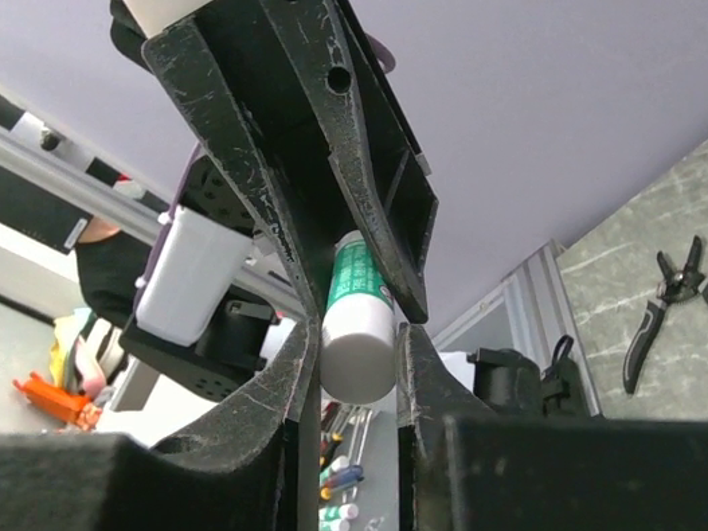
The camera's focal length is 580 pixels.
Need depth of point 374,518 from the camera. Report lengths in inches. Round it.
32

Need depth of point 315,34 from the camera. Report lengths in inches. Round it.
7

Need depth of point 642,167 from the camera. Report lengths in inches. Round it.
27

Need depth of point 611,153 from the camera. Report lengths in inches. Round it.
27

Need depth of point 120,211 from the camera. Report lengths in inches. Round it.
30

